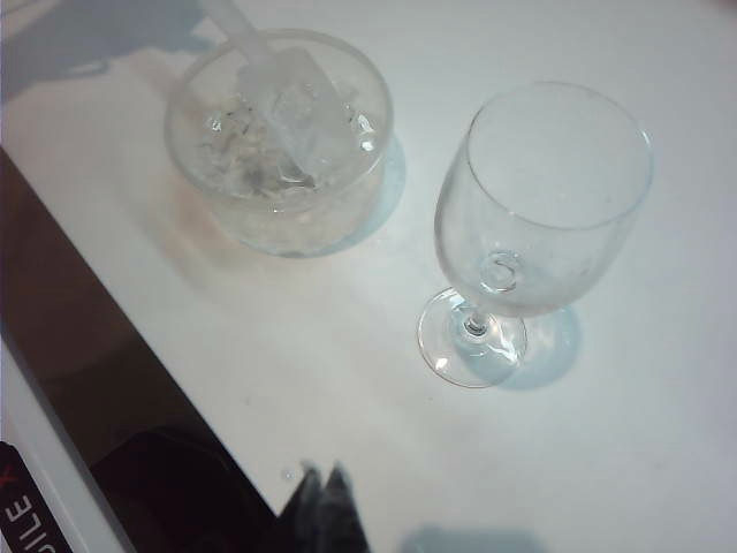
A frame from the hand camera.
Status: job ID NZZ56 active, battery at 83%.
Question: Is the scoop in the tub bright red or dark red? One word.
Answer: Whitish

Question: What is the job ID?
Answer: The job ID is NZZ56.

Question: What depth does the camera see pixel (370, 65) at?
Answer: About 0.378 m

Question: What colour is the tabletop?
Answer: The tabletop is white.

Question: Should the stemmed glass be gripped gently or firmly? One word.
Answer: Gently

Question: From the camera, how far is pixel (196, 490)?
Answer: About 0.418 m

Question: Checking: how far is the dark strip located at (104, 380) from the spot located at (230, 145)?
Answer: About 0.204 m

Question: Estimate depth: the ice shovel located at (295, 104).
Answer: About 0.391 m

